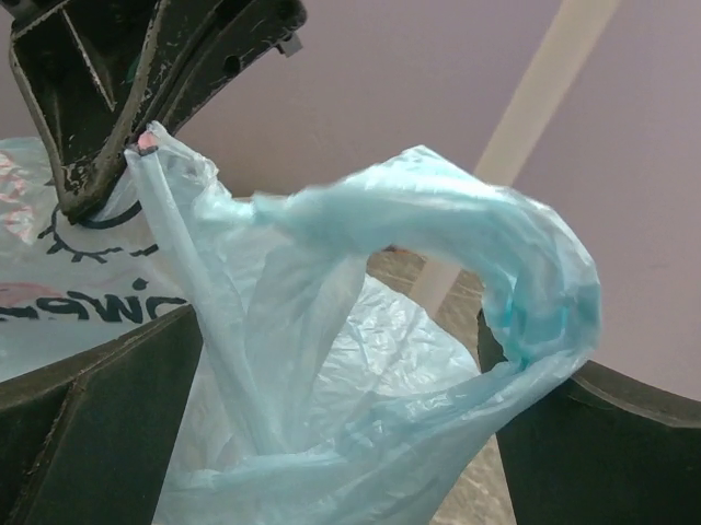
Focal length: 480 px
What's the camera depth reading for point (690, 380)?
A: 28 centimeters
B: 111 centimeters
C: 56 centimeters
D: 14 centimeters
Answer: C
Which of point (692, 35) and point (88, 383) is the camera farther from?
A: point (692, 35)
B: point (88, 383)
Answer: A
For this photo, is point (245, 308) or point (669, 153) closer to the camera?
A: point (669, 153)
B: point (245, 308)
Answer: B
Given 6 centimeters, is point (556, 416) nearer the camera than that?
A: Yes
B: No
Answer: B
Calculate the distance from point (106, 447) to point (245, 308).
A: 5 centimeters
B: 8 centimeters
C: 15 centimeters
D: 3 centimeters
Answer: A
